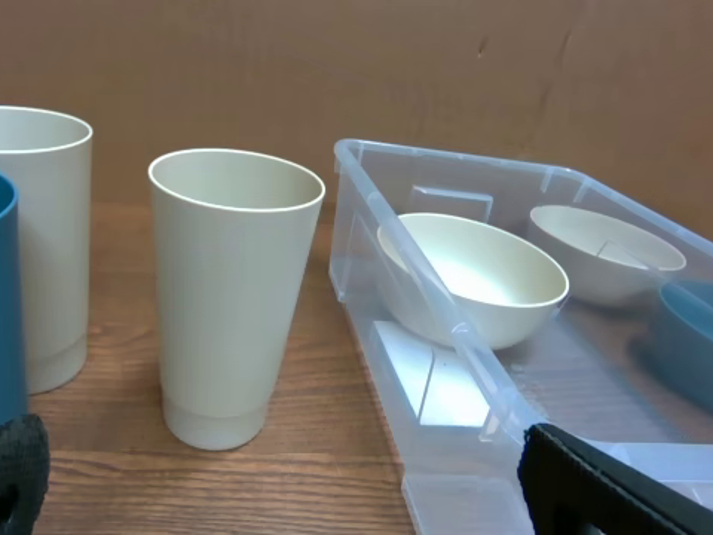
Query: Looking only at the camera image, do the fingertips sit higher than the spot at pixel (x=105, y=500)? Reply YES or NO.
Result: YES.
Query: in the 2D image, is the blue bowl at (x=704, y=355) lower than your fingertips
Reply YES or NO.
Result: NO.
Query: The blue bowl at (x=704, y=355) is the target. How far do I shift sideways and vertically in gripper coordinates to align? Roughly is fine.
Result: You'd move 0.32 m to the right and 0.15 m down.
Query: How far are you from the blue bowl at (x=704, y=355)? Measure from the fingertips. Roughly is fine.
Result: It's 0.42 m.
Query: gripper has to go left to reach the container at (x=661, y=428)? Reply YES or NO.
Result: NO.
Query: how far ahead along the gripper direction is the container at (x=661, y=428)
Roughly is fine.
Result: 0.21 m from the fingertips.
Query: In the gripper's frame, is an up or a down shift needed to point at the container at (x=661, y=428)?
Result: Move down.
